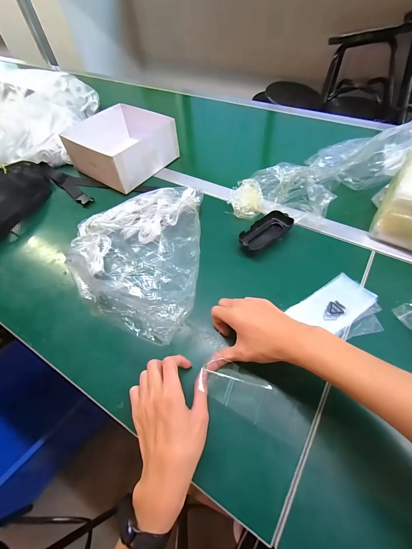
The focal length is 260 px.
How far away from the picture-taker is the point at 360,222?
570 mm

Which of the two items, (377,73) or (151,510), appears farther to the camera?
(377,73)

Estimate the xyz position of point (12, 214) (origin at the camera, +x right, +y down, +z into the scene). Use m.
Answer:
(-0.421, -0.130, 0.559)

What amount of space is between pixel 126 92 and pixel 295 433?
6.976 feet

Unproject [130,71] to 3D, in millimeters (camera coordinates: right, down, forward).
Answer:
(-529, -1427, 1803)

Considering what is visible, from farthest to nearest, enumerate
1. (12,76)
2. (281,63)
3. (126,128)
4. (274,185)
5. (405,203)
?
(281,63) → (12,76) → (126,128) → (274,185) → (405,203)

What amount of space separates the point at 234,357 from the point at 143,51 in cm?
222.2

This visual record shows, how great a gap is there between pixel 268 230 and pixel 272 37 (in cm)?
213.5

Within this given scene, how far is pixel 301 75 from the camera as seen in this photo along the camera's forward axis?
1978 mm

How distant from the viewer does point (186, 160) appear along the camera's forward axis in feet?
7.307

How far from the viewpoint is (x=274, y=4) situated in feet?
5.676

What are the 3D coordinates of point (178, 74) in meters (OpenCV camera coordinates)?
(-0.210, -1.516, 1.949)

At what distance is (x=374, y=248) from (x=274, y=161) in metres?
1.725

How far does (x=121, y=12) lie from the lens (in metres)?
1.578

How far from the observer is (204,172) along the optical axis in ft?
7.638

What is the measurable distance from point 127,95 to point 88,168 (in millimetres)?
1502

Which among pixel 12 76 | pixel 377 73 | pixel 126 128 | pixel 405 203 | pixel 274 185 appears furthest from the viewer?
pixel 377 73

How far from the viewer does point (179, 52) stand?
185.6 centimetres

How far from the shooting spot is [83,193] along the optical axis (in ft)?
1.962

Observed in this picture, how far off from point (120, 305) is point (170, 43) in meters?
2.196

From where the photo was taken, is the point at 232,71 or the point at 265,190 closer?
the point at 265,190

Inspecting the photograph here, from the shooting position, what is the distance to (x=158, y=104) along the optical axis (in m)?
1.822

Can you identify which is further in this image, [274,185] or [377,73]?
[377,73]
